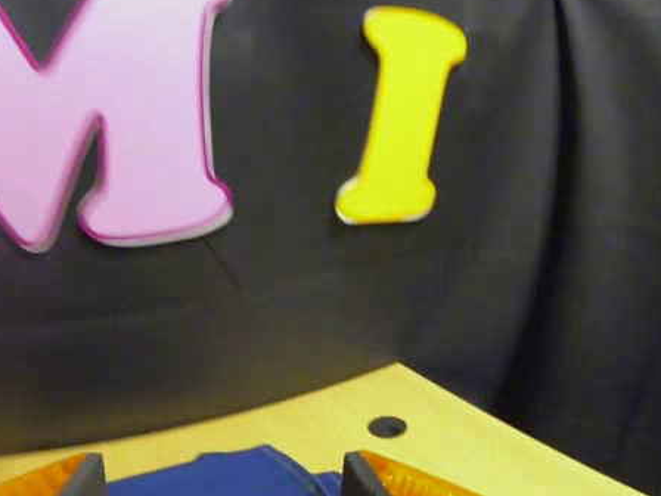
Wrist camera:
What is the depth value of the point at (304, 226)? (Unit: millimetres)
518

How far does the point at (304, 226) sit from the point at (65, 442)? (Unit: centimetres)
41.3

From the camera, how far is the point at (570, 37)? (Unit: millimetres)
675

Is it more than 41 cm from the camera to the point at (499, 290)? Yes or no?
yes

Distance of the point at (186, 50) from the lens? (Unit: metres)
0.395

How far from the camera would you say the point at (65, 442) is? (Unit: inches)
18.1

